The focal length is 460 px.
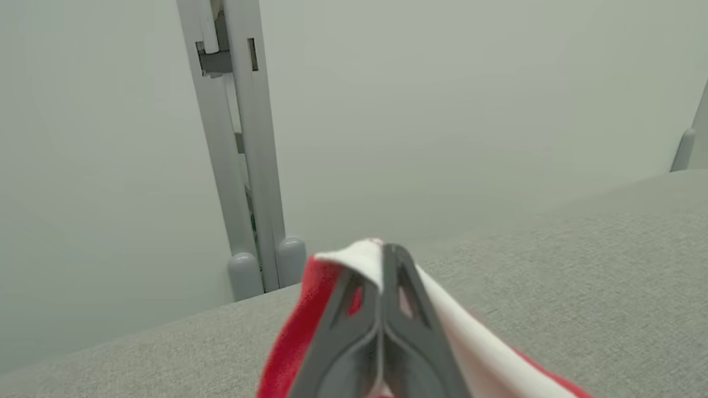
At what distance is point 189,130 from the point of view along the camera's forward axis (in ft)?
1.68

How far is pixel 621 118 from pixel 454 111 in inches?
15.81

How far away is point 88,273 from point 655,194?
24.78 inches

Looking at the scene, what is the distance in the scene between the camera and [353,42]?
56.3 cm

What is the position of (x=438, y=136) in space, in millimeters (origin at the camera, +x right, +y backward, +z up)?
(125, -677, 91)

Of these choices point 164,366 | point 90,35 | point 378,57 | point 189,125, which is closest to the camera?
point 164,366

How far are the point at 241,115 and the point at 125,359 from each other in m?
0.33

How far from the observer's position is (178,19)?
18.50 inches

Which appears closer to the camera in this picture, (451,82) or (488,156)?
(451,82)

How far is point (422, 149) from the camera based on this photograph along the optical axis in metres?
0.67

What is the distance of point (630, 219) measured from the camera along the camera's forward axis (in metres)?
0.41

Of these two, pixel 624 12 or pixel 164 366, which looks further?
pixel 624 12

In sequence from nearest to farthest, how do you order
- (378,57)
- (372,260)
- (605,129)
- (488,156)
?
(372,260)
(378,57)
(488,156)
(605,129)

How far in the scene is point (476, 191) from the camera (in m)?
0.76

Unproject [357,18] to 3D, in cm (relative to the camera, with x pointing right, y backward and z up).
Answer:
(0.5, -55.3, 21.2)

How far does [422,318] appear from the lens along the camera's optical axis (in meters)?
0.09

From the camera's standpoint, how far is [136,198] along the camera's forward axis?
0.51 m

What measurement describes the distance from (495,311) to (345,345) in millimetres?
241

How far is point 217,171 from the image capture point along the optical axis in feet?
1.80

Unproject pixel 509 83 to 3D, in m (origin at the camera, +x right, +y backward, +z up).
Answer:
(0.236, -0.698, 0.173)

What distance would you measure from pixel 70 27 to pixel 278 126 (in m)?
0.23

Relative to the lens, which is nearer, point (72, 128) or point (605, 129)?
point (72, 128)

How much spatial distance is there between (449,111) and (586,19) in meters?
0.27
